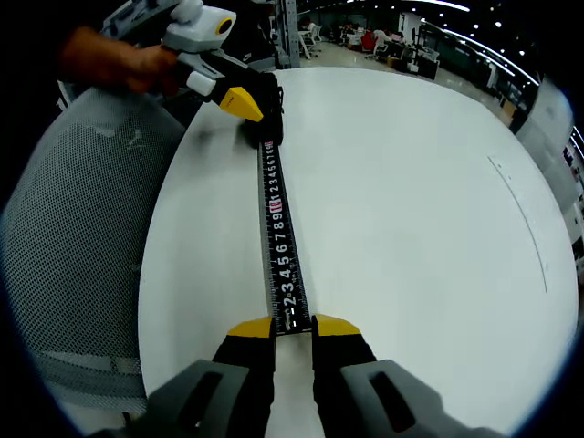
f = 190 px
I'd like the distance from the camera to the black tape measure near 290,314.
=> 11.4 cm
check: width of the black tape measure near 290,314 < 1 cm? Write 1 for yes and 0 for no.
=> 0
